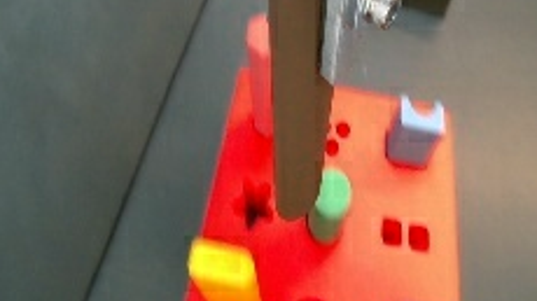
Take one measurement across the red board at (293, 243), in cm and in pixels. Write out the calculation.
Physical size ~ 22.9 cm
Opposite edges: (203, 227), (458, 273)
Size in pixels = sqrt((458 - 203)**2 + (273 - 227)**2) = 259 px
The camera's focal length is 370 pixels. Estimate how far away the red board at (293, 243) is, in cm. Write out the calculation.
Depth = focal length * physical size / size in pixels = 370 * 22.9 / 259 = 32.7 cm
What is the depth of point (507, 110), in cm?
44.9
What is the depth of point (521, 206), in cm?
39.8
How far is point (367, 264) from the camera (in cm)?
32.2
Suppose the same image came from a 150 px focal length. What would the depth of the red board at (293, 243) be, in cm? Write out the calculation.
Depth = focal length * physical size / size in pixels = 150 * 22.9 / 259 = 13.3 cm
